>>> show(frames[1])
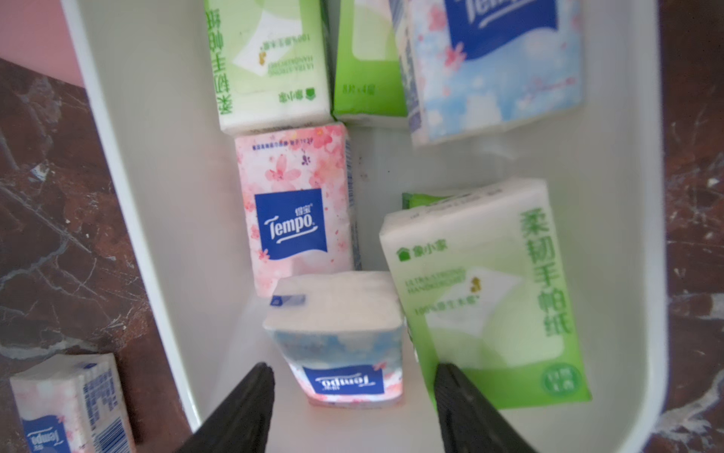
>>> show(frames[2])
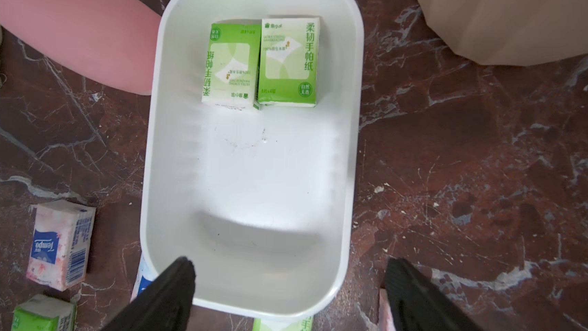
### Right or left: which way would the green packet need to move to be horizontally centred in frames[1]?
Left

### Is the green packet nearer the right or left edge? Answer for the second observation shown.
Left

